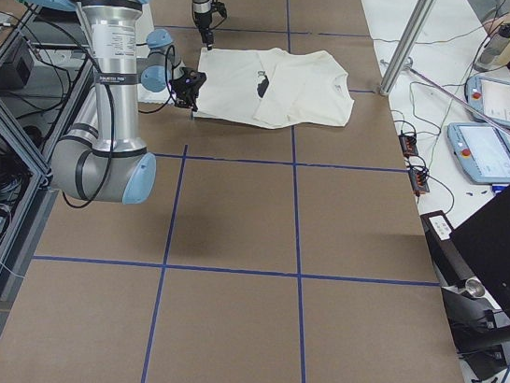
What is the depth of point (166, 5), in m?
1.837
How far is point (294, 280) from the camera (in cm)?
99.9
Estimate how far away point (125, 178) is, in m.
0.729
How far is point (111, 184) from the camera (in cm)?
73.2
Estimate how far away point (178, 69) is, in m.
1.117
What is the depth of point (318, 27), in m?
1.720
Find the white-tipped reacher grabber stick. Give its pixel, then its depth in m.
(409, 63), 1.696 m
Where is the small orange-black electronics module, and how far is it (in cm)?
(408, 144), 138.2 cm
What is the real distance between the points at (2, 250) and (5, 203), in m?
0.286
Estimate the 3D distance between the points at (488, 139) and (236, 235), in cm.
114.7
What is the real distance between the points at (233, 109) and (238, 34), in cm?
52.2
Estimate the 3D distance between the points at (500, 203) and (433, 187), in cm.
48.7
